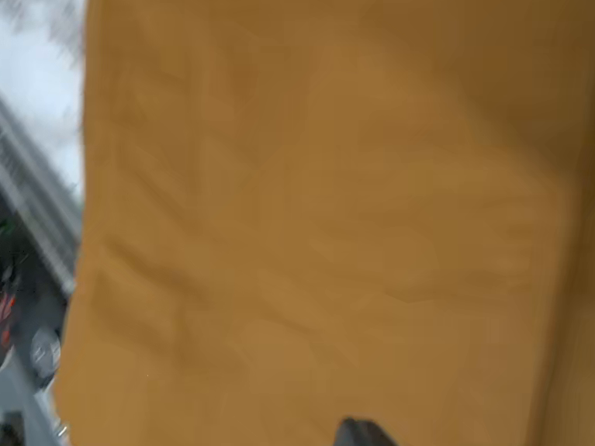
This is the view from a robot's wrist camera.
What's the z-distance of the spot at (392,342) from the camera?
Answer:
~213mm
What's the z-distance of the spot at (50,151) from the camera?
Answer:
~357mm
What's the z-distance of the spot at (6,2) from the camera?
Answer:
~375mm
